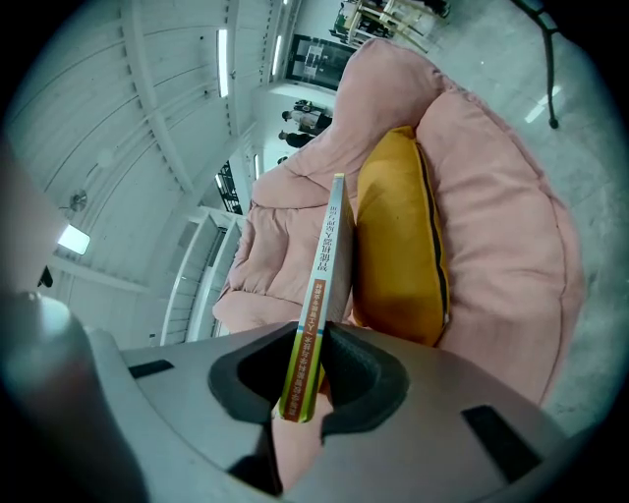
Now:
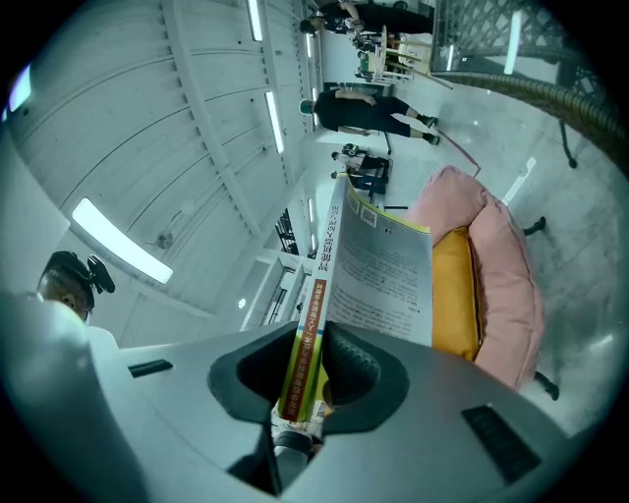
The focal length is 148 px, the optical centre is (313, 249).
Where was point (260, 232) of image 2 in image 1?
[194, 188]
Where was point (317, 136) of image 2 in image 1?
[273, 87]
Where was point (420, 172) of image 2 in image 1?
hidden
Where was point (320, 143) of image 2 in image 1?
[274, 95]
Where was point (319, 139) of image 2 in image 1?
[274, 90]
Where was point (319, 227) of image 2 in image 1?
hidden
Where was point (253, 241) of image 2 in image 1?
[185, 198]
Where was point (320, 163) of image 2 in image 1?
[271, 117]
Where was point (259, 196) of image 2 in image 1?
[195, 147]
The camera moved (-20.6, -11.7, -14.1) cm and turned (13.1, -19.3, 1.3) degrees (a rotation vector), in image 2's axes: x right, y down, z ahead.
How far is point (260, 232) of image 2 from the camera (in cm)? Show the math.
In image 1: (194, 188)
Lens distortion: too large to triangulate
Depth ~ 333.1 cm
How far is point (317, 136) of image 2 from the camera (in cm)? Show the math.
In image 1: (273, 87)
Lens distortion: too large to triangulate
Depth ~ 430.1 cm
